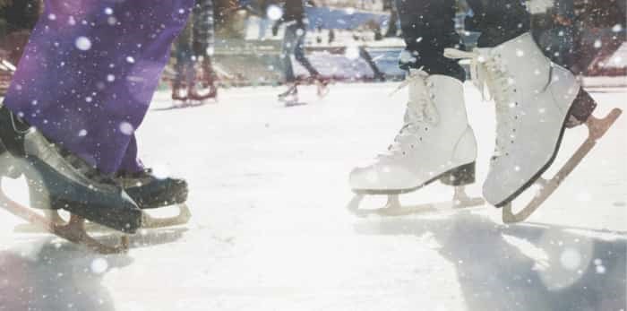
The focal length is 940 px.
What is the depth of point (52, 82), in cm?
154.5
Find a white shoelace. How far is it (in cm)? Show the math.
Position in the image: (495, 90)
Endpoints: (476, 49), (512, 139)
Apparent size = sqrt((512 - 476)**2 + (139 - 49)**2) = 97 px
Real size ~ 17.3 cm
Distance from the camera = focal length * real size / apparent size = 940 * 17.3 / 97 = 167.6 cm
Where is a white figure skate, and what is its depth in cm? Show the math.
Position in the image: (424, 150)
Endpoints: (382, 214), (461, 83)
Apparent size = sqrt((461 - 382)**2 + (214 - 83)**2) = 153 px
Real size ~ 28.6 cm
Distance from the camera = focal length * real size / apparent size = 940 * 28.6 / 153 = 175.7 cm
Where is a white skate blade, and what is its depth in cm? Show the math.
Position in the image: (417, 210)
Endpoints: (349, 210), (484, 201)
Apparent size = sqrt((484 - 349)**2 + (210 - 201)**2) = 135 px
Real size ~ 25.4 cm
Distance from the camera = focal length * real size / apparent size = 940 * 25.4 / 135 = 176.9 cm
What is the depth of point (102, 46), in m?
1.551
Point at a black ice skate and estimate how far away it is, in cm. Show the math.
Position in the image: (157, 196)
Endpoints: (120, 174), (190, 217)
Apparent size = sqrt((190 - 120)**2 + (217 - 174)**2) = 82 px
Real size ~ 15.0 cm
Distance from the camera = focal length * real size / apparent size = 940 * 15.0 / 82 = 172.0 cm
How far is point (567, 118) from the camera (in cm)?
168.6
